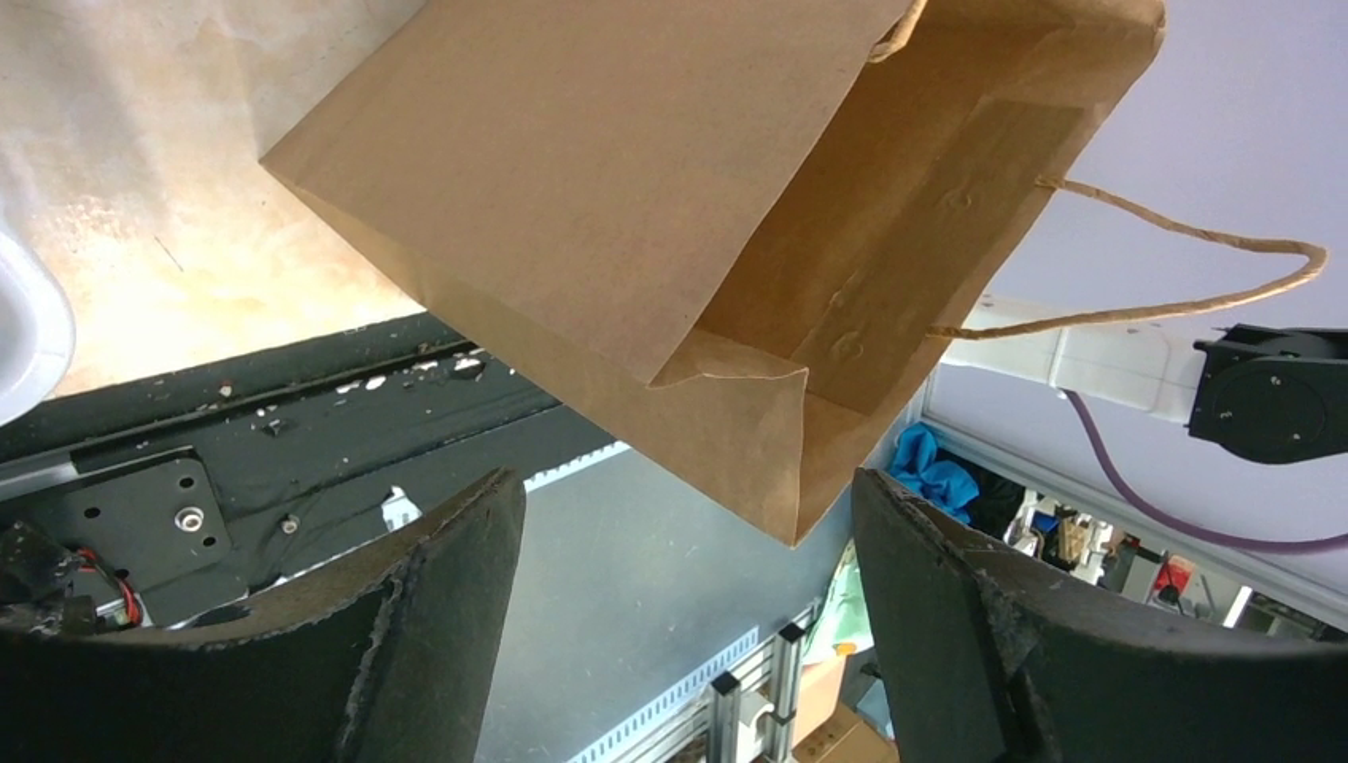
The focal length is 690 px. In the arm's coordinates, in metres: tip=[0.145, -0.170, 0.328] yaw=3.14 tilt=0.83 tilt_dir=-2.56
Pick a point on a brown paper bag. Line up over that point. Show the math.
Brown paper bag: at (695, 205)
Going straight down, the gripper lands at: (280, 225)
Gap right in the image ≈ 0.027 m
Gap up in the image ≈ 0.049 m
Image right, in the arm's axes = (cos(yaw), sin(yaw)) = (cos(3.14), sin(3.14)) = (-1.000, 0.002)
Image up, in the arm's axes = (-sin(yaw), cos(yaw)) = (-0.002, -1.000)
Move = gap right × image right + gap up × image up = 0.027 × (-1.000, 0.002) + 0.049 × (-0.002, -1.000) = (-0.027, -0.049) m
Target = tip + move = (0.145, -0.170) + (-0.027, -0.049) = (0.118, -0.219) m
Distance to move = √((-0.027)² + (-0.049)²) = 0.056 m
Already lined up (within 0.02 m)? 0.056 ≥ 0.02, so no
